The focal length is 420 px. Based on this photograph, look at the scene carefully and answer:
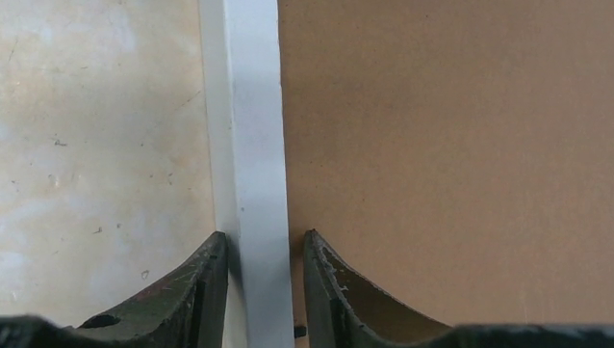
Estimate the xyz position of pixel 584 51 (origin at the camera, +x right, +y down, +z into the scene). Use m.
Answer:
(0.143, -0.063, 0.225)

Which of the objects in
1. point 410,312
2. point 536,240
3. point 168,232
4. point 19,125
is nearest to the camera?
point 410,312

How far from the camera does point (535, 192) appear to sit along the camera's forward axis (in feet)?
0.72

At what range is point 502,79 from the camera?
200mm

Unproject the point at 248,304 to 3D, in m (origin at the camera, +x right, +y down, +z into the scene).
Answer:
(-0.019, 0.043, 0.136)

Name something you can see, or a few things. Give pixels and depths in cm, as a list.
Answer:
- white rail (249, 96): 12.9 cm

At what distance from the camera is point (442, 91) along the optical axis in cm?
18.3

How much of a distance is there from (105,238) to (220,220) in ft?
0.13

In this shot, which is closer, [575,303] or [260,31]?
[260,31]

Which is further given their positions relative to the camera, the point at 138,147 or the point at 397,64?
the point at 397,64

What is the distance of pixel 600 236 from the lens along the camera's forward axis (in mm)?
253

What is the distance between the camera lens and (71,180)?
0.13 meters

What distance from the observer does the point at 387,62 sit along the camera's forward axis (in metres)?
0.17

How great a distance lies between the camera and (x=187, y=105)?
143 mm

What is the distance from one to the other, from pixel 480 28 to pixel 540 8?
0.04m

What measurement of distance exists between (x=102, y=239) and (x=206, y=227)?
0.04m

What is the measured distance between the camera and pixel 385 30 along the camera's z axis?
0.17 metres

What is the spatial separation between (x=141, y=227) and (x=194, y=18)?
74 mm
